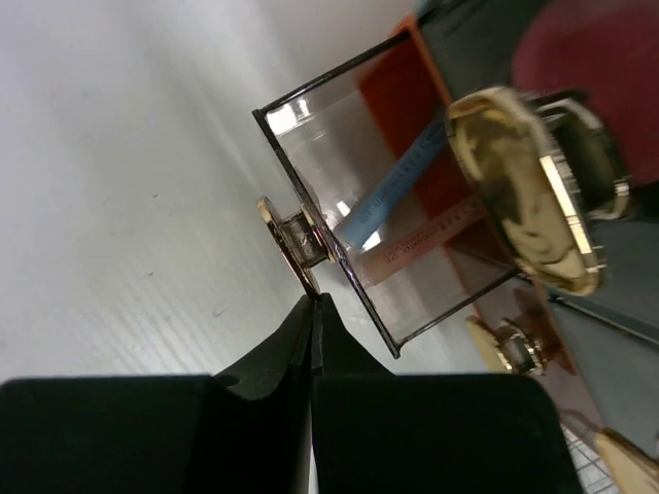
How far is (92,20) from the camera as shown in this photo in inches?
6.11

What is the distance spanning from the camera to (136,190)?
168 millimetres

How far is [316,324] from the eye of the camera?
0.110 m

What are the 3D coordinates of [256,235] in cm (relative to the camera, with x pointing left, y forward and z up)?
(3.3, 17.8, 0.6)

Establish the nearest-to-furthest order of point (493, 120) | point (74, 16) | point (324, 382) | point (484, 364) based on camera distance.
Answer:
1. point (324, 382)
2. point (493, 120)
3. point (74, 16)
4. point (484, 364)

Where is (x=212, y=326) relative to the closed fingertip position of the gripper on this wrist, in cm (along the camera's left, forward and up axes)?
(4.8, 3.3, -1.5)

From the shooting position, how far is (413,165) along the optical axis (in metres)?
0.165

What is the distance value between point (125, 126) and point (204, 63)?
41 millimetres

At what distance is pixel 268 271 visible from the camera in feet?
0.594

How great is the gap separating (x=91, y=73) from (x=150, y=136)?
0.032 m

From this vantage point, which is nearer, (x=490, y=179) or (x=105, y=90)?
(x=490, y=179)

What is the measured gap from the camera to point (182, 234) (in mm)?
173

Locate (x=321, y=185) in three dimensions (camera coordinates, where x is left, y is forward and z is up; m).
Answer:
(0.004, 0.178, 0.028)

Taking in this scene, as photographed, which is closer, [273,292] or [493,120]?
[493,120]

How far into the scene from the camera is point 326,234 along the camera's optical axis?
0.134 m

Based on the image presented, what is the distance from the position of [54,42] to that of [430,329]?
199 mm

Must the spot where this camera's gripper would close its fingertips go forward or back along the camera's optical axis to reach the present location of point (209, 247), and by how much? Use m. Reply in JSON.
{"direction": "forward", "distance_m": 0.027}

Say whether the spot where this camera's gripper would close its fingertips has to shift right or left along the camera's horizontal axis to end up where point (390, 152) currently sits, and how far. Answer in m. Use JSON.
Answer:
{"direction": "right", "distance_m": 0.031}

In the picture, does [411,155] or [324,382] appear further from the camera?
[411,155]

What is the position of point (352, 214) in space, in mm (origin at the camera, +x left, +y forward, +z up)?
(-9, 181, 16)

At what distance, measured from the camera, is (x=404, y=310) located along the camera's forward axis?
0.193m

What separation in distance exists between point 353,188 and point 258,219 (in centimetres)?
4.4

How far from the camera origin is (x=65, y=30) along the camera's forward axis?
155mm

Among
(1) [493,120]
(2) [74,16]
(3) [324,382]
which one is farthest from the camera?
(2) [74,16]

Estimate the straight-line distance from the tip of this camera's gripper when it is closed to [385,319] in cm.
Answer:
5.5

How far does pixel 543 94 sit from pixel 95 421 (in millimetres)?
79
